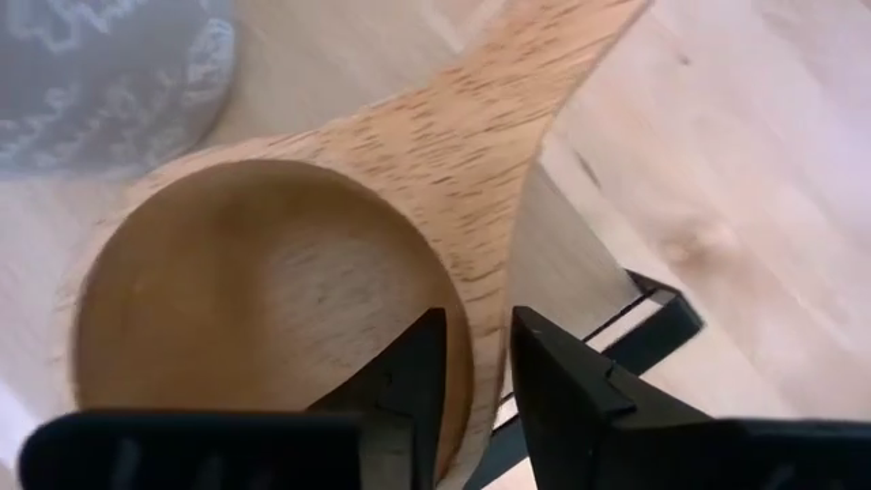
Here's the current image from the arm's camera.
Q1. Is the grey cup at pixel [110, 68] positioned less than 20 cm from the arm's fingertips? Return a boolean.
A1. True

